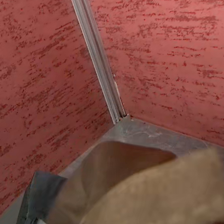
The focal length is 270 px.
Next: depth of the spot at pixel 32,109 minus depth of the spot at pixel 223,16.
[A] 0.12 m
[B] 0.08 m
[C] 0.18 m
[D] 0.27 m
D
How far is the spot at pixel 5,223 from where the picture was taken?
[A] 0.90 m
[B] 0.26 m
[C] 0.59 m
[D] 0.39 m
C
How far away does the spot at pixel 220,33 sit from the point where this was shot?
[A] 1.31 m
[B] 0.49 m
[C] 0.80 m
B
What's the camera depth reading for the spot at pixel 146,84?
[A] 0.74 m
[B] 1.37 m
A
